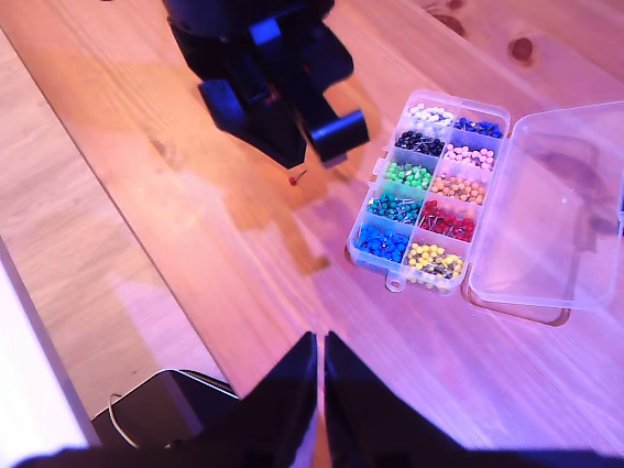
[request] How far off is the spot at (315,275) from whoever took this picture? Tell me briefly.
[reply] The distance between the lens and the spot at (315,275) is 28.3 centimetres.
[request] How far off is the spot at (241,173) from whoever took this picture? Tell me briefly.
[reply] The distance between the lens and the spot at (241,173) is 32.3 centimetres.
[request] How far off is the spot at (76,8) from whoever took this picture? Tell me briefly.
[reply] The distance between the lens and the spot at (76,8) is 42.3 centimetres.
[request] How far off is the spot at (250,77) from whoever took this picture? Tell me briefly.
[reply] The distance between the lens and the spot at (250,77) is 18.2 centimetres.
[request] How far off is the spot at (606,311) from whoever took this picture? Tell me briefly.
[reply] The distance between the lens and the spot at (606,311) is 26.0 centimetres.
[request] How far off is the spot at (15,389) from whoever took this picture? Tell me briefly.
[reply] The distance between the lens and the spot at (15,389) is 25.5 centimetres.
